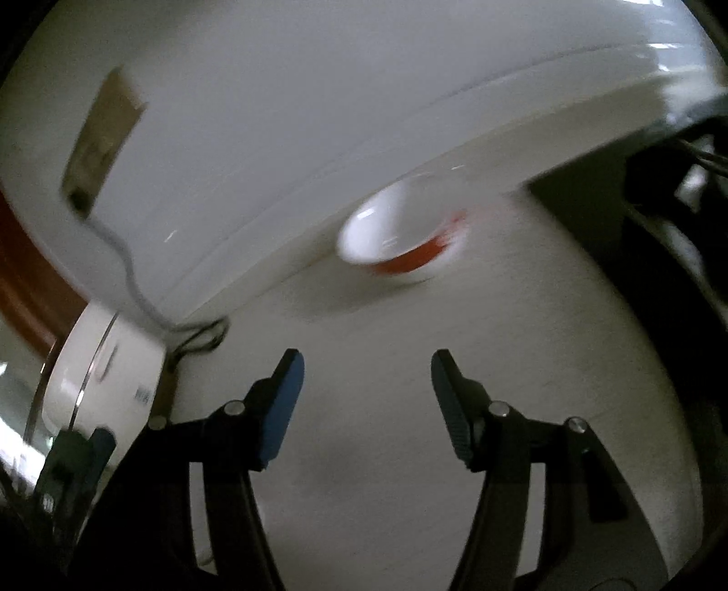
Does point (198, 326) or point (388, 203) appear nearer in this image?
point (388, 203)

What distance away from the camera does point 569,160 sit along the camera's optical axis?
21.2cm

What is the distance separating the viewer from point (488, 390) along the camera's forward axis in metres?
0.154

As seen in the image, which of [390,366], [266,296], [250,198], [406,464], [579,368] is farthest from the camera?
[266,296]

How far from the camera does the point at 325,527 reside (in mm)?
145

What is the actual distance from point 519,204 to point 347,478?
10.81 inches

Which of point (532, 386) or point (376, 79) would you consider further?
point (376, 79)

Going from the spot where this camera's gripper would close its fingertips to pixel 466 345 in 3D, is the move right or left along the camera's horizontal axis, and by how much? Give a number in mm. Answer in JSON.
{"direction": "right", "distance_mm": 66}

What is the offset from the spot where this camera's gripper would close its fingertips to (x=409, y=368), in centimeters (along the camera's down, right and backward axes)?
(1.7, 2.9, -7.1)

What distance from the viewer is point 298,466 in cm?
19.3

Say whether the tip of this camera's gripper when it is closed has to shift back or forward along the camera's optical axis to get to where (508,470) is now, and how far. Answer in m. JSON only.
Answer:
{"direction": "back", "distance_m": 0.072}

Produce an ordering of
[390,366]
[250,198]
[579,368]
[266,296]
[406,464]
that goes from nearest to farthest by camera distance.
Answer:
[579,368], [406,464], [390,366], [250,198], [266,296]

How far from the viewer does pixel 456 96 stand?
24.9 cm

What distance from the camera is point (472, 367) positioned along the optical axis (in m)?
0.172

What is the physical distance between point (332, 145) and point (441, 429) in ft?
0.975

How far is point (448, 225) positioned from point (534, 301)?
8.0 centimetres

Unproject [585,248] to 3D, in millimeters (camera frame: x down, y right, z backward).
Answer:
(-34, 159, -161)

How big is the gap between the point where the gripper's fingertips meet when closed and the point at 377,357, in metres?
0.097

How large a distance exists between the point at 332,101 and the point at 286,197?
0.130 meters

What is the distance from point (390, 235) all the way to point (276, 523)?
0.904 feet

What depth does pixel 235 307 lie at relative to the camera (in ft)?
1.422

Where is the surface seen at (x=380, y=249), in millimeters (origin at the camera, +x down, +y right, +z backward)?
(-42, 11, -255)

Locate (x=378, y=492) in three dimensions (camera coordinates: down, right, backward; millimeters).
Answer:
(124, 7, -147)

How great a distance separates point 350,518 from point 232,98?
40.7 centimetres

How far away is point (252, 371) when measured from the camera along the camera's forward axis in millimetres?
316

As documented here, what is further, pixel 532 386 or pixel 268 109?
pixel 268 109

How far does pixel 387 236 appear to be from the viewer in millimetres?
261
